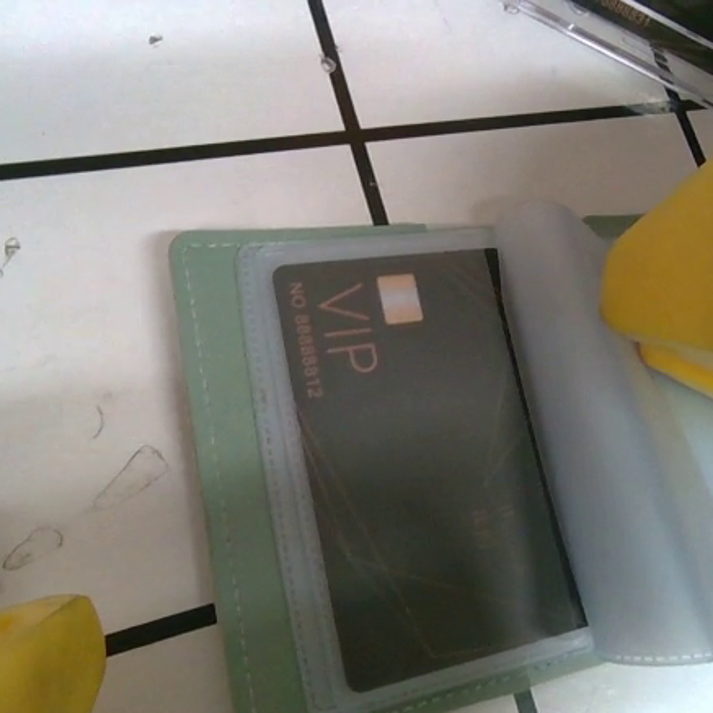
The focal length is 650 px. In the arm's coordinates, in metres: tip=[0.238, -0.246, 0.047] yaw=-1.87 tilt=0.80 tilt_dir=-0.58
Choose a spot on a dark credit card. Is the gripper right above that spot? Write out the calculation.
Dark credit card: pixel (447, 570)
Going straight down, the gripper lands at: (373, 621)
Offset right in the image ≈ 0.015 m
Offset up in the image ≈ 0.009 m
Image right, in the arm's axes = (cos(yaw), sin(yaw)) = (cos(-1.87), sin(-1.87)) = (-0.295, -0.956)
Image up, in the arm's axes = (-sin(yaw), cos(yaw)) = (0.956, -0.295)
Move = offset right × image right + offset up × image up = 0.015 × (-0.295, -0.956) + 0.009 × (0.956, -0.295) = (0.004, -0.017) m
Goal = tip + move = (0.238, -0.246) + (0.004, -0.017) = (0.242, -0.263) m
Length of the move = √(0.004² + (-0.017)²) = 0.017 m
Lined up (within 0.02 m)? 0.017 < 0.02, so yes
